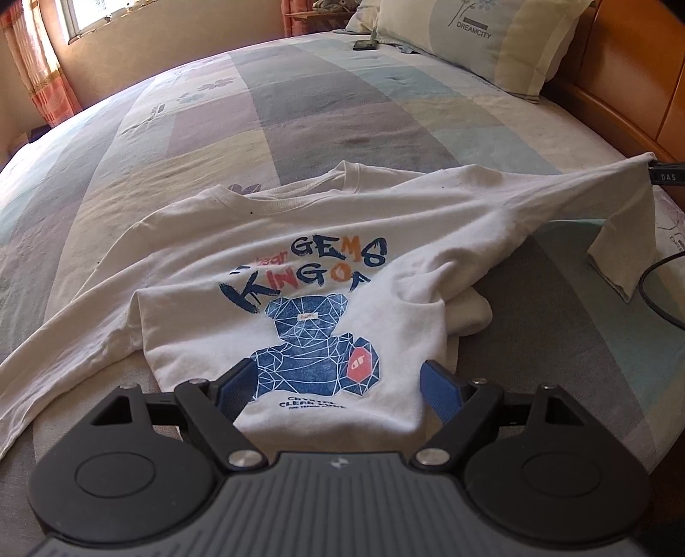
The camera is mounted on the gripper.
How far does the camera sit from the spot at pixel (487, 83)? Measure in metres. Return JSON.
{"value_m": 0.59}
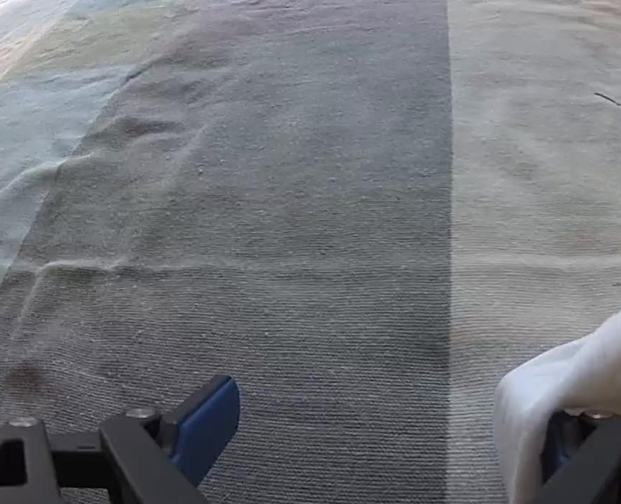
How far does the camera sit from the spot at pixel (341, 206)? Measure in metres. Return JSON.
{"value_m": 0.24}
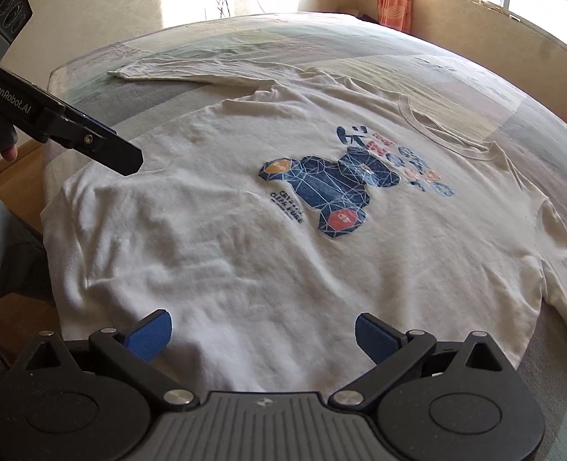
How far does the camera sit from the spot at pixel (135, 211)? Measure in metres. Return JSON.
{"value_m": 0.21}
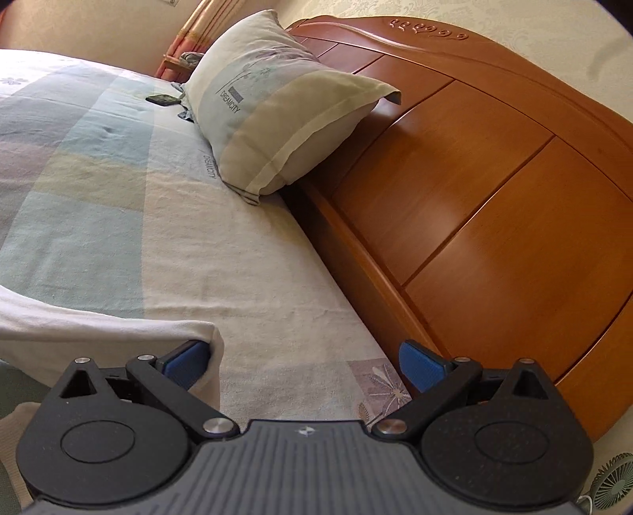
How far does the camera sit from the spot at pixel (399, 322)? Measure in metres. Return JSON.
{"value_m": 0.41}
